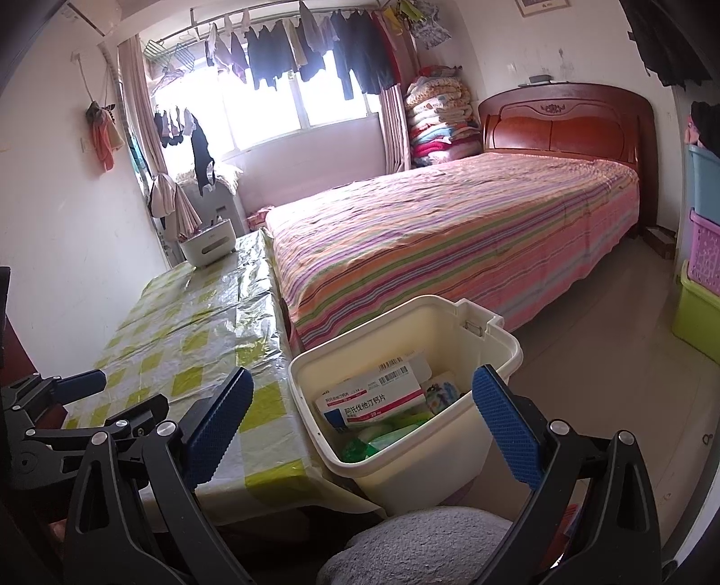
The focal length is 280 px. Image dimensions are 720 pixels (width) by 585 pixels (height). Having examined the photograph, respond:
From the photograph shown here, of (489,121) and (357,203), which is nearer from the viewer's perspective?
(357,203)

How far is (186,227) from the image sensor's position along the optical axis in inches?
66.62

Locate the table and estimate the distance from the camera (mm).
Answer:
(189, 324), 502 mm

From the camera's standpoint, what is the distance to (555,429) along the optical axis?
62 millimetres

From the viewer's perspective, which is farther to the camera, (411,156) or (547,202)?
(411,156)

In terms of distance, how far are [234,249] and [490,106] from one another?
98.20 inches

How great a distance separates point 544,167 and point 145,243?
238.5 cm

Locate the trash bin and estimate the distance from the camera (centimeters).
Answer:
(504, 342), 26.4 centimeters

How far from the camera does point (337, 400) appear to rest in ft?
1.049

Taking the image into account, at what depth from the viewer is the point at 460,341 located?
0.334 meters

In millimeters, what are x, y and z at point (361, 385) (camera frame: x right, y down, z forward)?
(-1, 112, 331)

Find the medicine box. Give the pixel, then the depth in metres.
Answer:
(374, 398), 0.324 metres

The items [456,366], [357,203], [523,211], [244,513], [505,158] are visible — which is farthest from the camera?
[505,158]

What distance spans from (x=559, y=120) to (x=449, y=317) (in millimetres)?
2127

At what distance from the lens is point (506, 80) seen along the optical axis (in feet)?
5.300

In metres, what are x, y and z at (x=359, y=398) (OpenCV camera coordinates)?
(-0.003, 0.127, 0.324)

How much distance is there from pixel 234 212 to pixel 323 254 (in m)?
1.916

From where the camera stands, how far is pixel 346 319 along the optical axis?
1.694 ft

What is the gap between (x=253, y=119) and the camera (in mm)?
2296

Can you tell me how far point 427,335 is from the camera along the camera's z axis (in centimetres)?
36.9
